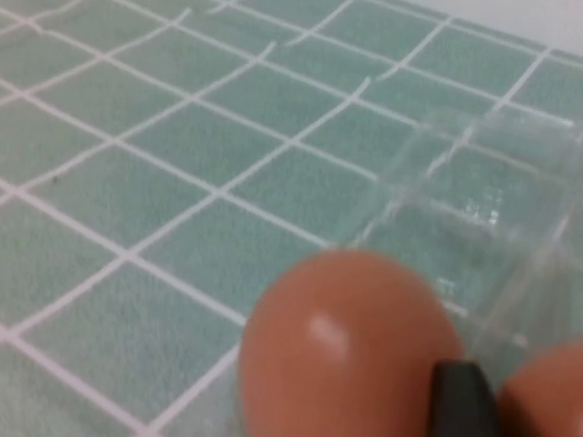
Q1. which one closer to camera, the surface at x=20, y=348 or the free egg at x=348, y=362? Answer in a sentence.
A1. Of the free egg at x=348, y=362 and the surface at x=20, y=348, the one nearer the lens is the free egg at x=348, y=362.

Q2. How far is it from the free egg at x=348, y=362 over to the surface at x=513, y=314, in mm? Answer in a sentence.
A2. The actual distance between the free egg at x=348, y=362 and the surface at x=513, y=314 is close to 97 mm.

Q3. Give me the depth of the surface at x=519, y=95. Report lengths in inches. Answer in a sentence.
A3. The depth of the surface at x=519, y=95 is 11.5 in.

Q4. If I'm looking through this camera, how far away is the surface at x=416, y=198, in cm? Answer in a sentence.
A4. The range from the camera to the surface at x=416, y=198 is 23.9 cm.

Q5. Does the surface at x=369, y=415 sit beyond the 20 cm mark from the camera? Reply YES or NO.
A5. NO.

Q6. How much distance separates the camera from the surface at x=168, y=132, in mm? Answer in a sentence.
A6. In this image, the depth of the surface at x=168, y=132 is roughly 265 mm.

